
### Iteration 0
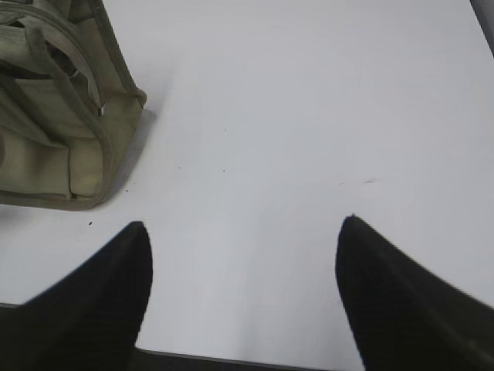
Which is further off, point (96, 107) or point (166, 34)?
Point (166, 34)

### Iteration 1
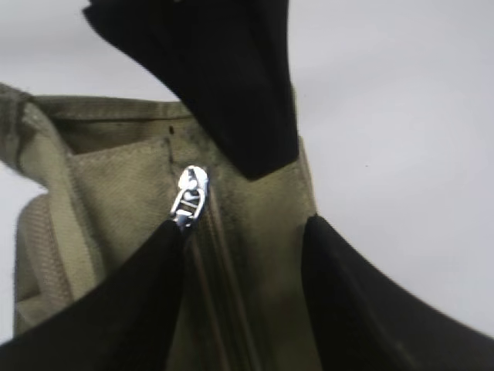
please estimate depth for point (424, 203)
0.357 meters
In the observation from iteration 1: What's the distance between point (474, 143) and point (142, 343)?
0.403 meters

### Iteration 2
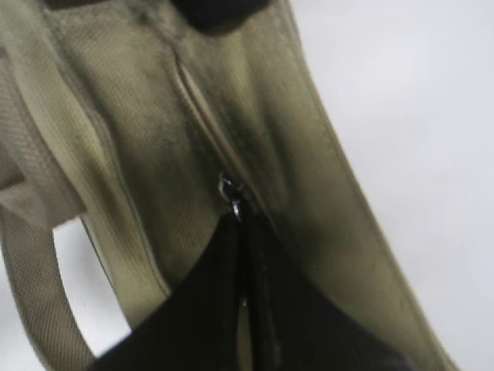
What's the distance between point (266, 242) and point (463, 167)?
0.274 meters
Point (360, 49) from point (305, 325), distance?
0.286 meters
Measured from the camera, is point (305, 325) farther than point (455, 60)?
No
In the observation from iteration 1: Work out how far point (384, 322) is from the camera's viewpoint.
0.067 meters
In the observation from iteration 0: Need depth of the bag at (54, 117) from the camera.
0.316 meters
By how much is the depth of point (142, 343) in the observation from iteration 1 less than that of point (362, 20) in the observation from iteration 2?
0.235 meters
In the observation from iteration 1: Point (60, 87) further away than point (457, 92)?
No
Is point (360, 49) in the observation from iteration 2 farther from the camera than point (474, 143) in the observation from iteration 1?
No
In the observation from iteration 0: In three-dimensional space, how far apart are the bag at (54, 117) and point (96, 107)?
0.040 meters
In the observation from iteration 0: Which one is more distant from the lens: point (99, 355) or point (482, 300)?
Point (482, 300)
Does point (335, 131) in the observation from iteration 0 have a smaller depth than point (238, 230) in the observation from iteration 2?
No
